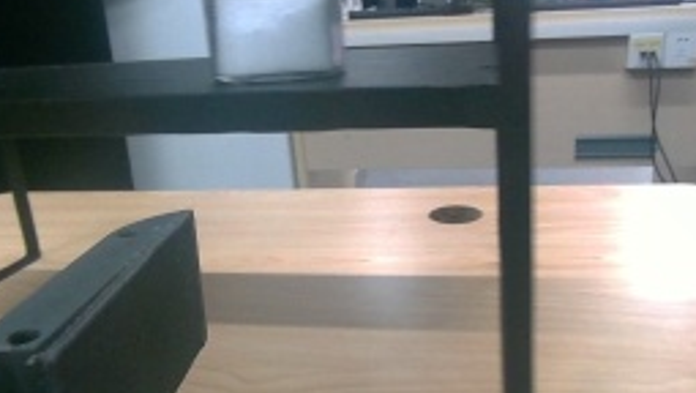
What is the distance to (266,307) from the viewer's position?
426 millimetres

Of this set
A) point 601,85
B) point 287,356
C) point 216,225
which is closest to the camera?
point 287,356

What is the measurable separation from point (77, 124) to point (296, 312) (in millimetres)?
214

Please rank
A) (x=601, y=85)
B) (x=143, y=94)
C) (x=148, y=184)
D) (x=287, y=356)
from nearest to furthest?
1. (x=143, y=94)
2. (x=287, y=356)
3. (x=601, y=85)
4. (x=148, y=184)

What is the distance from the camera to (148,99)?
233 mm

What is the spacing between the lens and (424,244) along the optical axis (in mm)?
513

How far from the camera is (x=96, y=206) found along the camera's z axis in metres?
0.719

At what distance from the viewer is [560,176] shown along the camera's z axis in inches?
62.25

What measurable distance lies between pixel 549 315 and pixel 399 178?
52.30 inches

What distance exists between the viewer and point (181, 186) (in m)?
1.899

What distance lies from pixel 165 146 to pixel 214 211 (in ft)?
4.222

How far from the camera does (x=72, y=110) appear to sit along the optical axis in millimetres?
241

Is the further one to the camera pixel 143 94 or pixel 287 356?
pixel 287 356

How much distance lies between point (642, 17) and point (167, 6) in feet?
4.343

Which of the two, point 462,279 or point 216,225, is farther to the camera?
point 216,225

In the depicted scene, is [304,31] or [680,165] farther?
[680,165]

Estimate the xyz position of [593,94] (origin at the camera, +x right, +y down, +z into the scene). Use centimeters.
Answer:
(67.2, -28.0, 156.2)

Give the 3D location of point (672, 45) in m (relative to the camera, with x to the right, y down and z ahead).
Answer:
(0.842, -0.393, 1.455)

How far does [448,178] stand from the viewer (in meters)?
1.619

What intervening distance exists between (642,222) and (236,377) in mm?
384

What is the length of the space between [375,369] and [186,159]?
5.326 ft

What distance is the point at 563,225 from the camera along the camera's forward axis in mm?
525

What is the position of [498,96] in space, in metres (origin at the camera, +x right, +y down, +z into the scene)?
(0.052, -0.035, 0.202)
